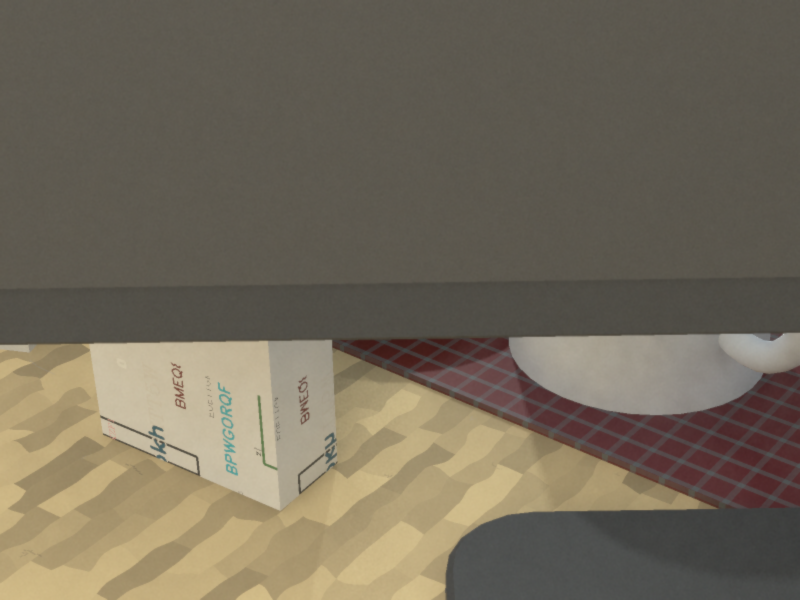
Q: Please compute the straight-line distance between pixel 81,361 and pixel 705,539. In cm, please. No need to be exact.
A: 23 cm
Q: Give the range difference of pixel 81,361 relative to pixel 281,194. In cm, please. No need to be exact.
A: 24 cm
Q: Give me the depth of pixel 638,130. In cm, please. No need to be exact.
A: 20 cm
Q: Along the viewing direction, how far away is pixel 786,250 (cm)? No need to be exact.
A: 21 cm
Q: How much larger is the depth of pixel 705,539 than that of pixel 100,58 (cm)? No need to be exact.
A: 14 cm
